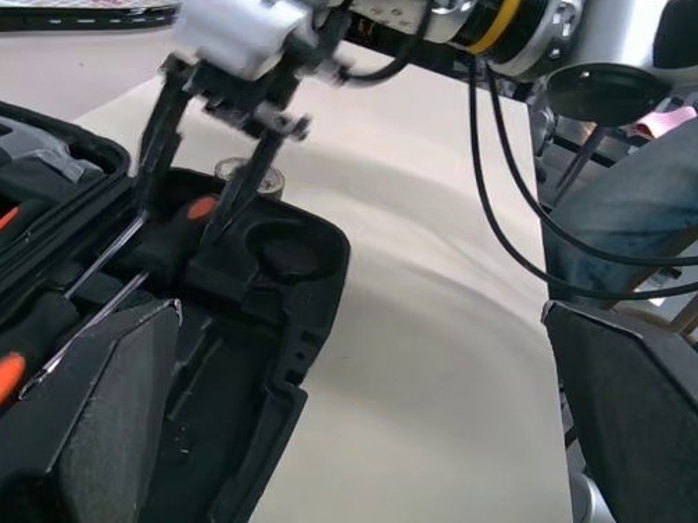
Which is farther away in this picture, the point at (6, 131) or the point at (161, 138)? point at (6, 131)
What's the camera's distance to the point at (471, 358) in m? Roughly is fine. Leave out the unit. 0.31
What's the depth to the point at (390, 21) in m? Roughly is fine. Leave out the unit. 0.29
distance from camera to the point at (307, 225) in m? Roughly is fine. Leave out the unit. 0.32
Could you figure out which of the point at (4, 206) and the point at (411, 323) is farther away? point at (411, 323)
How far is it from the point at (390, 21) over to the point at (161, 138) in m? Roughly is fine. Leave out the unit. 0.13
